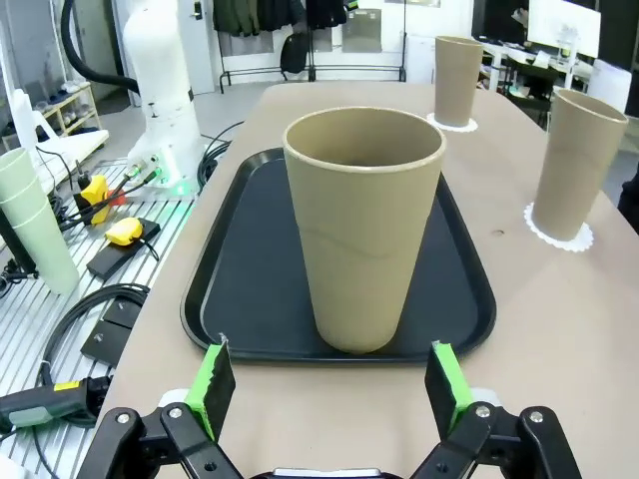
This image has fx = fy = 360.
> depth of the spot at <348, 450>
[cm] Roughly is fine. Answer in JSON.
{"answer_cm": 21}
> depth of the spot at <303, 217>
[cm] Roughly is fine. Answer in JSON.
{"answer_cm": 19}
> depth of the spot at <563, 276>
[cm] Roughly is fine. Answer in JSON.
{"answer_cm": 31}
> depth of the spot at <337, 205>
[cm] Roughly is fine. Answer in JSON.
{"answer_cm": 17}
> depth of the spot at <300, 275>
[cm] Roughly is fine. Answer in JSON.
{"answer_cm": 33}
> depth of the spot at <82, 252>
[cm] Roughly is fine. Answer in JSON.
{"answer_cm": 60}
